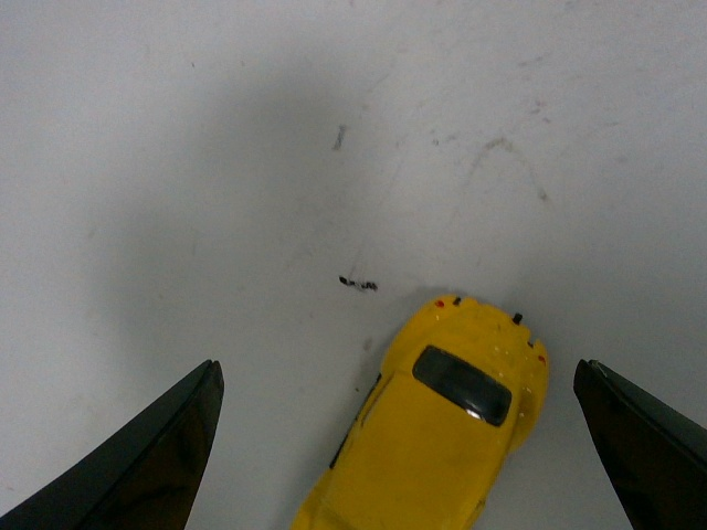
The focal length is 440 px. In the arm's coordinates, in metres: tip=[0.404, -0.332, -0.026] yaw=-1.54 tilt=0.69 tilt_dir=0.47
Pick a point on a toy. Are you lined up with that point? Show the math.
Toy: at (436, 432)
Going straight down, the gripper lands at: (409, 356)
Gap right in the picture ≈ 0.008 m
Gap up in the picture ≈ -0.018 m
Picture right, in the arm's axes = (cos(yaw), sin(yaw)) = (cos(-1.54), sin(-1.54)) = (0.031, -1.000)
Picture up, in the arm's axes = (-sin(yaw), cos(yaw)) = (1.000, 0.031)
Move = gap right × picture right + gap up × picture up = 0.008 × (0.031, -1.000) + (-0.018) × (1.000, 0.031) = (-0.018, -0.009) m
Goal = tip + move = (0.404, -0.332) + (-0.018, -0.009) = (0.386, -0.341) m
Length of the move = √((-0.018)² + (-0.009)²) = 0.02012 m
Lined up (within 0.02 m)? 0.02012 ≥ 0.02, so no
